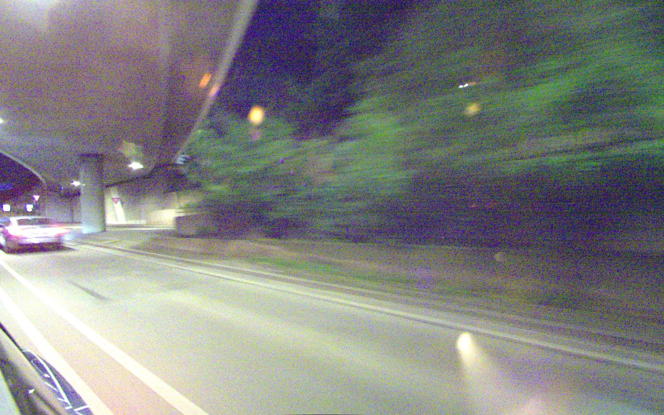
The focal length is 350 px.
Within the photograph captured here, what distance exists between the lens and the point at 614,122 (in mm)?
4718

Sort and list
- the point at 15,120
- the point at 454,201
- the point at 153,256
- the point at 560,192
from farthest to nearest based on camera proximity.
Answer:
the point at 15,120, the point at 153,256, the point at 454,201, the point at 560,192

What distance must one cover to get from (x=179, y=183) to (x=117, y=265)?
27.7m

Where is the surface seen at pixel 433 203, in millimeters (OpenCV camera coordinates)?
(2131, -53, 6922)

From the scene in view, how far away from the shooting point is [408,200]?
6920 mm

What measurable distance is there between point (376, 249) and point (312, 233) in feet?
12.0

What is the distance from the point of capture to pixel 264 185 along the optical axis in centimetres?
870

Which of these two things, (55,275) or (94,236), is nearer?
(55,275)

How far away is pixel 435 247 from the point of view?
6.71 metres

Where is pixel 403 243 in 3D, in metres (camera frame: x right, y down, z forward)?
(1.52, 0.72, 6.84)

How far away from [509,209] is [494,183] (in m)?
0.93

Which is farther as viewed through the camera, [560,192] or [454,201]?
[454,201]

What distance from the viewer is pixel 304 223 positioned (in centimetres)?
1067

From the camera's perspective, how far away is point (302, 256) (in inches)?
323

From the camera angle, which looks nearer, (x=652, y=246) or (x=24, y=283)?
(x=652, y=246)

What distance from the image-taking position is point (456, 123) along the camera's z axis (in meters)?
5.62

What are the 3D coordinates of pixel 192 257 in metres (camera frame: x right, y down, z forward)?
(-4.28, 1.56, 10.95)

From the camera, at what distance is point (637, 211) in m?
4.69

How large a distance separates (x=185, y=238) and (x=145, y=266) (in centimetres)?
324

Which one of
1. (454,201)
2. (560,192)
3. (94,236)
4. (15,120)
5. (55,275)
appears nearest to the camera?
(560,192)

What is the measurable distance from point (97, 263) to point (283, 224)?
5.97 meters

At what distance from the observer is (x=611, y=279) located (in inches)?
176

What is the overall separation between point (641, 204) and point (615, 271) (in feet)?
5.72
